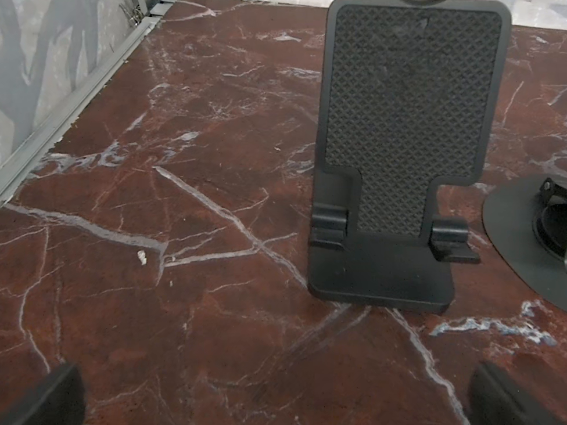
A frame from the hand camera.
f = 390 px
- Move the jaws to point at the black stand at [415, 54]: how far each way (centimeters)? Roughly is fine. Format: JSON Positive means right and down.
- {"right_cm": 5, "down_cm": -5}
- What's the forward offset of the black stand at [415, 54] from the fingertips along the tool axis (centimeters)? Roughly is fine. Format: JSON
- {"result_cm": 9}
